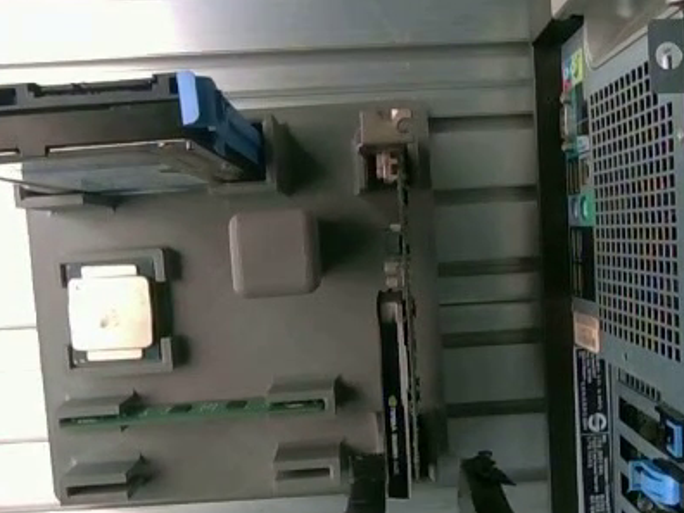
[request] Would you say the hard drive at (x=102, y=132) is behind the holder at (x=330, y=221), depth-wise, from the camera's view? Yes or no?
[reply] No.
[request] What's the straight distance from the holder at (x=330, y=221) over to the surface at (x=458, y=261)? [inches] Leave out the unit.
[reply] 2.9
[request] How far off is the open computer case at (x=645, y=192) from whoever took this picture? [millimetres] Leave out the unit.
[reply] 256
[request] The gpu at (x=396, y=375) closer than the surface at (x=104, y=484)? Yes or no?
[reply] Yes.
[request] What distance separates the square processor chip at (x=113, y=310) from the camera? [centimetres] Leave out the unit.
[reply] 36.0
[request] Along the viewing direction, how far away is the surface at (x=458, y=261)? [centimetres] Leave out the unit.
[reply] 37.5
